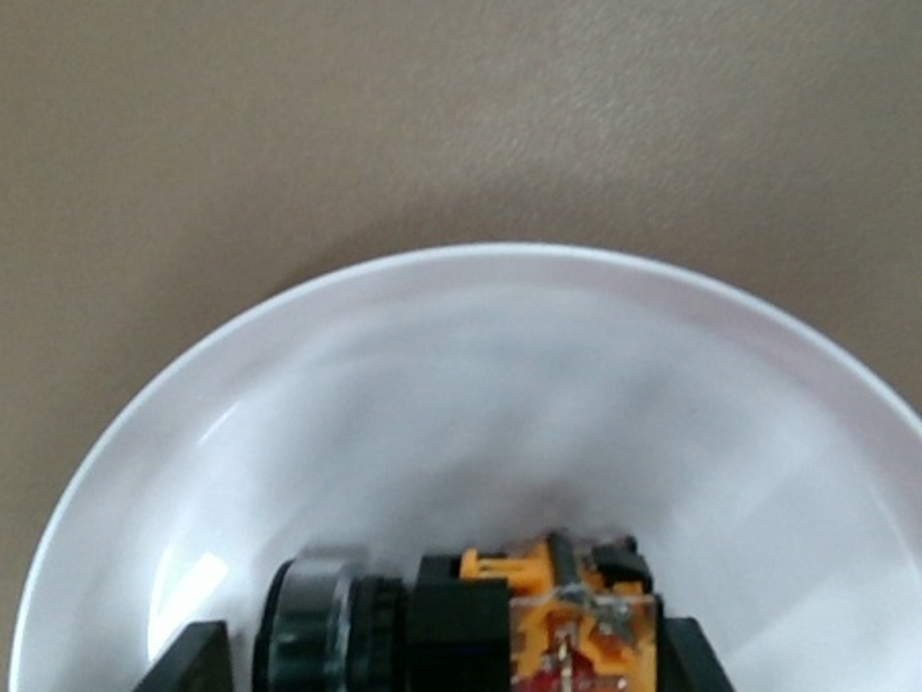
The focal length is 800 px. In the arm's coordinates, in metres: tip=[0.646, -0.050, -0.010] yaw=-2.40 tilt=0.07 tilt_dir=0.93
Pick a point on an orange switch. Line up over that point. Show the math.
Orange switch: at (500, 676)
Going straight down, the gripper lands at: (443, 639)
Error right in the picture ≈ 0.013 m
Error up in the picture ≈ 0.010 m (measured in the arm's xy plane; from this camera angle, the point appears below the landing spot)
Picture right, in the arm's axes = (cos(yaw), sin(yaw)) = (cos(-2.40), sin(-2.40)) = (-0.737, -0.675)
Picture up, in the arm's axes = (-sin(yaw), cos(yaw)) = (0.675, -0.737)
Move = error right * picture right + error up * picture up = 0.013 * (-0.737, -0.675) + 0.010 * (0.675, -0.737) = (-0.003, -0.016) m
Goal = tip + move = (0.646, -0.050) + (-0.003, -0.016) = (0.643, -0.066) m
Distance to move = sqrt((-0.003)^2 + (-0.016)^2) = 0.016 m
Lined up already (within 0.02 m)? 0.016 < 0.02, so yes
